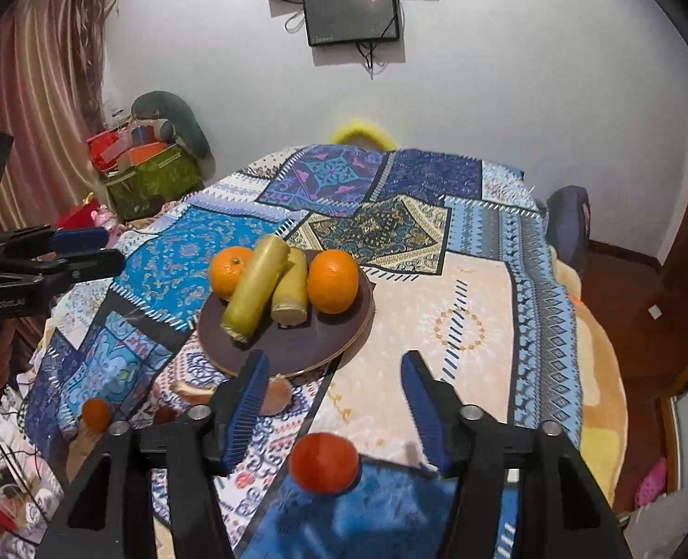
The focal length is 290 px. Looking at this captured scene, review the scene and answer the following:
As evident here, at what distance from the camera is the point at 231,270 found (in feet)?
0.970

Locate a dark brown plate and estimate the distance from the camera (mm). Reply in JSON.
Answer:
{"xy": [336, 337], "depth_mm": 265}

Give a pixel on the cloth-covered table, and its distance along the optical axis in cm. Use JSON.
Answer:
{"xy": [480, 305], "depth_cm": 28.9}

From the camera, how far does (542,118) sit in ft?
2.985

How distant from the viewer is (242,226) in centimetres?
47.6

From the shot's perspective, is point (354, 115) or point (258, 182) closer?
point (258, 182)

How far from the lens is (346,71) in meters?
1.041

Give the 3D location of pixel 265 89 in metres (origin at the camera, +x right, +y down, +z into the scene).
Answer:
(-0.377, -0.951, 1.156)

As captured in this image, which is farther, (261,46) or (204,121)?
(204,121)

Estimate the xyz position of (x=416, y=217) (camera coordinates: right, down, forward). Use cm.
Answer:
(11.7, -10.0, 44.5)

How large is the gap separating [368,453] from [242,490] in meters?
0.104

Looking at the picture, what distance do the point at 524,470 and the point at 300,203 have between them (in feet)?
1.697

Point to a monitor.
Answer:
(351, 14)

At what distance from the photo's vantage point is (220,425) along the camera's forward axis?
0.068 metres

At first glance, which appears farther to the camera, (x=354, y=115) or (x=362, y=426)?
(x=354, y=115)

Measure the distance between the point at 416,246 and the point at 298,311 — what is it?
0.682 ft

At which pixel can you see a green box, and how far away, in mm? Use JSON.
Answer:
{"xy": [152, 179], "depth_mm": 1185}

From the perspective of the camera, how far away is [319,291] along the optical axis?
0.267m

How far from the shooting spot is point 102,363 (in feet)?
0.824

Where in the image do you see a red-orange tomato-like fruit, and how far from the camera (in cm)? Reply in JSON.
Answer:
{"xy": [325, 462], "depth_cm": 16.0}

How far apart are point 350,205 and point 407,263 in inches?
7.75

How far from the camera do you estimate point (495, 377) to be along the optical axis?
226mm
